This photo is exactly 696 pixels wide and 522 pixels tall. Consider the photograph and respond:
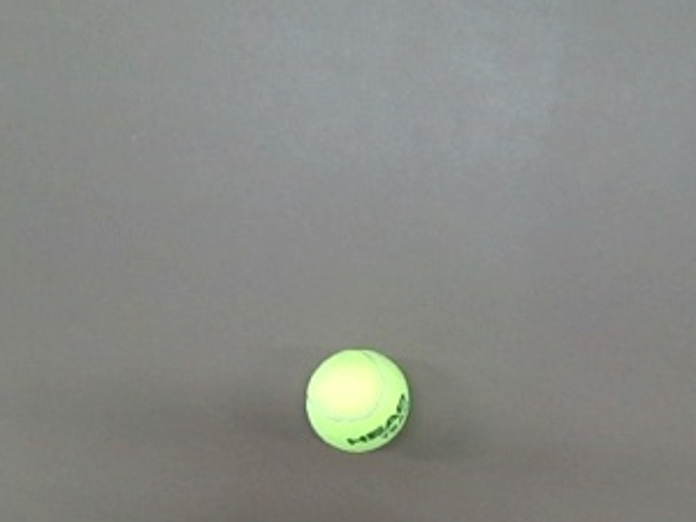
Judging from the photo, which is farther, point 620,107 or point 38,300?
point 38,300

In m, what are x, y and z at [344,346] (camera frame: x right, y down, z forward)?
(-0.002, 0.059, 0.609)

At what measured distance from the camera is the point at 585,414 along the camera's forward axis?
23.44 inches

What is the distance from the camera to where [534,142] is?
59.0cm

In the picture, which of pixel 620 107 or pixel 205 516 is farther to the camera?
pixel 205 516

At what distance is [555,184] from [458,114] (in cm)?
7.8

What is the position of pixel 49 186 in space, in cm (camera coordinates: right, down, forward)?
(-19.9, -4.8, 62.0)

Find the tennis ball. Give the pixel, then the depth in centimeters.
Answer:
(358, 402), 55.6 centimeters

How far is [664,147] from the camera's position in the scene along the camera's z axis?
582 mm

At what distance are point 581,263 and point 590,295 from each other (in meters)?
0.023

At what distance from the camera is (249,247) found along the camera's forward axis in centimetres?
61.1

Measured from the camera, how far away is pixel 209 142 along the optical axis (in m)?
0.609

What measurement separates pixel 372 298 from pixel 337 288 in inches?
0.95

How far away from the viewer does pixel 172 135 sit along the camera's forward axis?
2.004 feet

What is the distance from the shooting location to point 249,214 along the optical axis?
610 mm

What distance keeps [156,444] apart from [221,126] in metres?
0.221

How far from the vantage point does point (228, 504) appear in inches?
24.43
